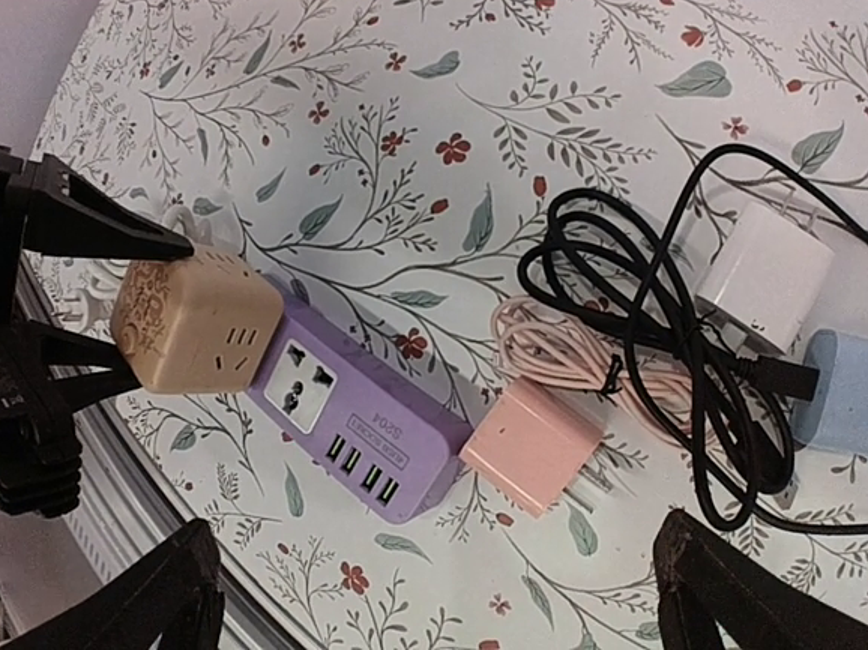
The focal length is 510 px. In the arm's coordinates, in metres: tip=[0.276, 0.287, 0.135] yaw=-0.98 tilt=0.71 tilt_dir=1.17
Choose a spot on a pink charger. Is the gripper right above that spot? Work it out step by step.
Pink charger: at (533, 443)
Spot straight below the gripper: (549, 458)
Gap right in the image ≈ -0.006 m
Gap up in the image ≈ 0.006 m
Image right, in the arm's axes = (cos(yaw), sin(yaw)) = (cos(-0.98), sin(-0.98)) = (0.557, -0.830)
Image up, in the arm's axes = (-sin(yaw), cos(yaw)) = (0.830, 0.557)
Move = gap right × image right + gap up × image up = -0.006 × (0.557, -0.830) + 0.006 × (0.830, 0.557) = (0.002, 0.008) m
Target = tip + move = (0.276, 0.287) + (0.002, 0.008) = (0.278, 0.295) m
Distance to move = √(0.002² + 0.008²) = 0.008 m
Lined up (within 0.02 m)? 0.008 < 0.02, so yes
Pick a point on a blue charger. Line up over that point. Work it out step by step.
Blue charger: at (856, 413)
Spot straight below the gripper: (549, 458)
Gap right in the image ≈ 0.117 m
Gap up in the image ≈ 0.011 m
Image right, in the arm's axes = (cos(yaw), sin(yaw)) = (cos(-0.98), sin(-0.98)) = (0.557, -0.830)
Image up, in the arm's axes = (-sin(yaw), cos(yaw)) = (0.830, 0.557)
Move = gap right × image right + gap up × image up = 0.117 × (0.557, -0.830) + 0.011 × (0.830, 0.557) = (0.074, -0.091) m
Target = tip + move = (0.276, 0.287) + (0.074, -0.091) = (0.350, 0.196) m
Distance to move = √(0.074² + (-0.091)²) = 0.117 m
Lined up to begin with (within 0.02 m)? 0.117 ≥ 0.02, so no
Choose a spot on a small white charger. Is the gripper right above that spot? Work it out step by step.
Small white charger: at (766, 275)
Spot straight below the gripper: (549, 458)
Gap right in the image ≈ 0.085 m
Gap up in the image ≈ 0.062 m
Image right, in the arm's axes = (cos(yaw), sin(yaw)) = (cos(-0.98), sin(-0.98)) = (0.557, -0.830)
Image up, in the arm's axes = (-sin(yaw), cos(yaw)) = (0.830, 0.557)
Move = gap right × image right + gap up × image up = 0.085 × (0.557, -0.830) + 0.062 × (0.830, 0.557) = (0.099, -0.036) m
Target = tip + move = (0.276, 0.287) + (0.099, -0.036) = (0.375, 0.251) m
Distance to move = √(0.099² + (-0.036)²) = 0.105 m
Lined up (within 0.02 m)? 0.105 ≥ 0.02, so no
